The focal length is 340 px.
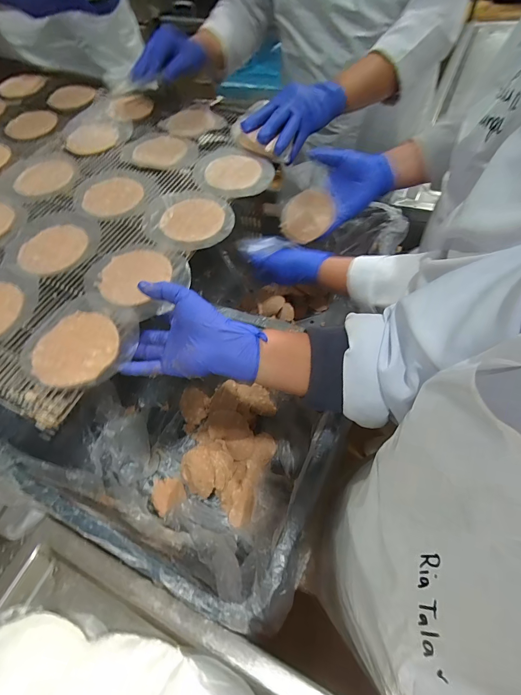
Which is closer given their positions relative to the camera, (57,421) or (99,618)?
(57,421)

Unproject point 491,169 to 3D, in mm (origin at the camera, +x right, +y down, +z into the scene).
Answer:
(207, -159, 303)

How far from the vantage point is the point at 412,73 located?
0.626m

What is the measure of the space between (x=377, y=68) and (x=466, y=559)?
29.54 inches

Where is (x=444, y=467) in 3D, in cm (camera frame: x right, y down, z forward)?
(11.6, 7.6, 21.3)

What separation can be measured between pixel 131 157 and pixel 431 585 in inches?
24.62

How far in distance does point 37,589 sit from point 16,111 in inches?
31.73

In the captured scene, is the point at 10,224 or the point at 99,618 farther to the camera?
the point at 10,224

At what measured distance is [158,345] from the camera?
1.290ft

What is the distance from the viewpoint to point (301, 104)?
21.60 inches

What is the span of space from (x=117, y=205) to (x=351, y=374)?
407mm

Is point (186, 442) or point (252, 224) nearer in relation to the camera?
point (186, 442)

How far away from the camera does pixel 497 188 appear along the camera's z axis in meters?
0.296

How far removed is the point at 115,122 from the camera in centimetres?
59.2

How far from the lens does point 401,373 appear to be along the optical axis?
315 mm

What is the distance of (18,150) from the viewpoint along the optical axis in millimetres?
588

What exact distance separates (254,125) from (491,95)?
0.334m

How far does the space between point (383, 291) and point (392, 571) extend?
301mm

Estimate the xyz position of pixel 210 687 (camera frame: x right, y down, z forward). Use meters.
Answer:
(-0.052, 0.354, 0.351)

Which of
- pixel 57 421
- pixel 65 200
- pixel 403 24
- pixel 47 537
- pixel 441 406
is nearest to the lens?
pixel 441 406

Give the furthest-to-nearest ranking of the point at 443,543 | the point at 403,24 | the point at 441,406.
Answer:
the point at 403,24, the point at 441,406, the point at 443,543

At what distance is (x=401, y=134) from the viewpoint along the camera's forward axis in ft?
2.857

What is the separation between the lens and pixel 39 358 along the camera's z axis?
35.1 cm
